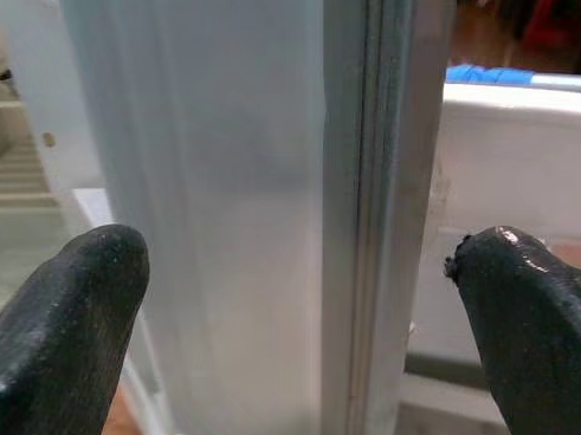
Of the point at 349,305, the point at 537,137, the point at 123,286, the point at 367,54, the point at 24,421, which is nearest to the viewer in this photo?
the point at 24,421

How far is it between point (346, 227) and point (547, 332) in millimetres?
96

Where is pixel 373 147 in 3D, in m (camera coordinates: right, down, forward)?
(0.025, -0.021, 0.146)

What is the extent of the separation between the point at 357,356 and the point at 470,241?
114 mm

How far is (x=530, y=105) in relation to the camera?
1.057 ft

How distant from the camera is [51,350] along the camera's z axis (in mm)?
59

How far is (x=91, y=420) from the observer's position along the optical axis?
70 millimetres

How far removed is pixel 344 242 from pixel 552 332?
0.327ft

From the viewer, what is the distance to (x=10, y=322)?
63 mm

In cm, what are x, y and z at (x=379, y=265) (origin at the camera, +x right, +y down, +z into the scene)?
(3.2, 1.7, 17.2)

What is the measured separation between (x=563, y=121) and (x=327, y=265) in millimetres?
238

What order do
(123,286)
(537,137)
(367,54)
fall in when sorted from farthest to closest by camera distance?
(537,137) → (367,54) → (123,286)

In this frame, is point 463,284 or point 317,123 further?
point 317,123

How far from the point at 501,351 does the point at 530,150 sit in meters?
0.30

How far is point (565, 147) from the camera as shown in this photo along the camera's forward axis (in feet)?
1.11

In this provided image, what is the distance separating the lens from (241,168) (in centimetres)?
16.0

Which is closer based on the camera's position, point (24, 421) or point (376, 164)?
point (24, 421)

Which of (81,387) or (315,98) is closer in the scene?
(81,387)

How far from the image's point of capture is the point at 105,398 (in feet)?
0.25

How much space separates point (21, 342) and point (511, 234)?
87mm

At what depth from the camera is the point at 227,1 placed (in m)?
0.13

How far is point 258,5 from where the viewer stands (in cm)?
12.9

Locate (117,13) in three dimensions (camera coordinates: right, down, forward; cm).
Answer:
(-5.1, -6.0, 13.8)
